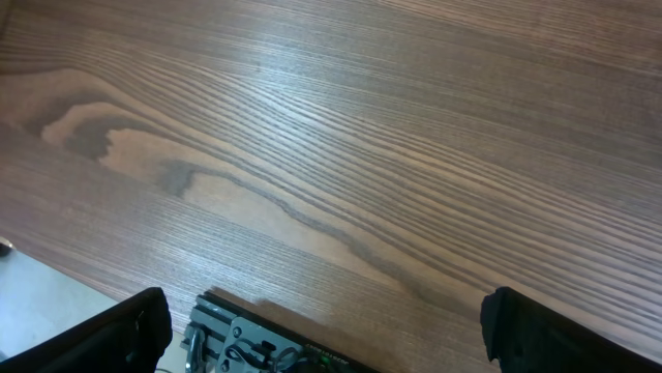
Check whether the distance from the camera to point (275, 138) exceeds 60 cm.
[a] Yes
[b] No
b
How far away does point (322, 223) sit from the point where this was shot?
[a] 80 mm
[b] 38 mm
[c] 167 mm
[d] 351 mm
d
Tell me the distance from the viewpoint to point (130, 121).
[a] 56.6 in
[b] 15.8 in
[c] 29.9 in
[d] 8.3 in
b
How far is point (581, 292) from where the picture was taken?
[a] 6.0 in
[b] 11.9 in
b
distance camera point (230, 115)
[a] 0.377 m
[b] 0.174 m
a
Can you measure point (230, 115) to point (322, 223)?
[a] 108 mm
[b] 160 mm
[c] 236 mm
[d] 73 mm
b
